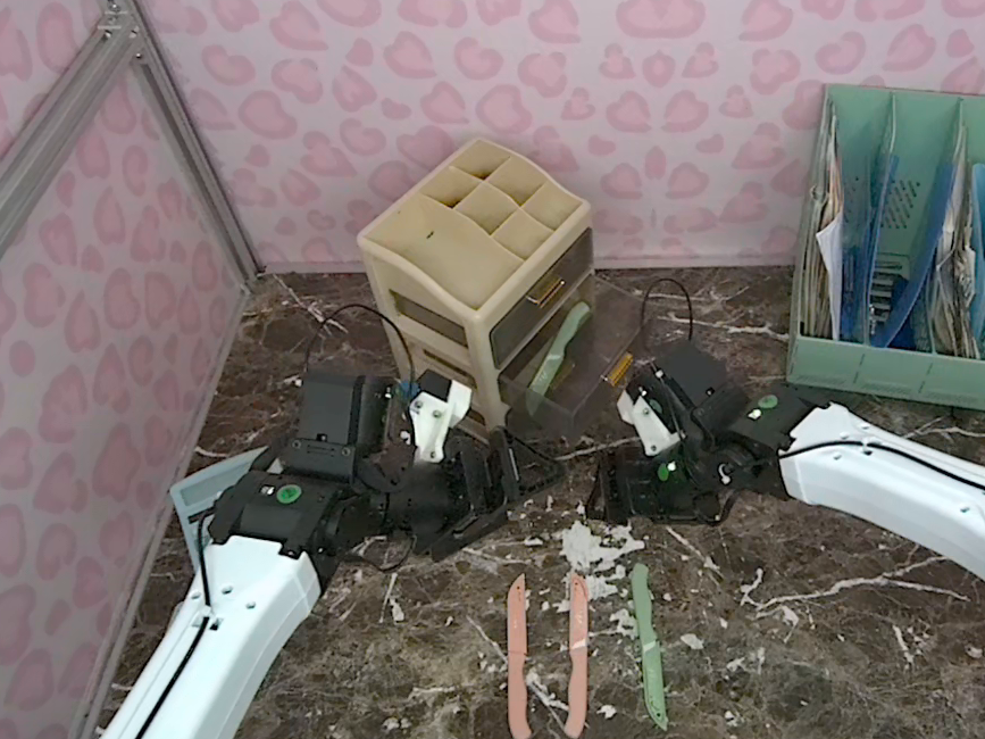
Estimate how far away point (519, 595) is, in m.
0.92
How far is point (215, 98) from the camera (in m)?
1.07
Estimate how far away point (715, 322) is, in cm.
117.0
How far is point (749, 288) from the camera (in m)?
1.21
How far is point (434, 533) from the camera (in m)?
0.69
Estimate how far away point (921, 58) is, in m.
1.03
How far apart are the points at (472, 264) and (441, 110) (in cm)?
29.1
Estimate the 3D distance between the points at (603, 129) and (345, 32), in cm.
33.2
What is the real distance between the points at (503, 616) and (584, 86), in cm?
63.7
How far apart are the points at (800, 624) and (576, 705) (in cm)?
24.9
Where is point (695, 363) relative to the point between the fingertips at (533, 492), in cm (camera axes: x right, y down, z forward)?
13.9, -11.8, -6.2
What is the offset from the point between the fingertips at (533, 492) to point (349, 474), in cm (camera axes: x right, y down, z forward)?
-11.6, -4.2, -15.8
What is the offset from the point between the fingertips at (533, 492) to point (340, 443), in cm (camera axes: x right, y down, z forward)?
-12.2, -6.4, -16.0
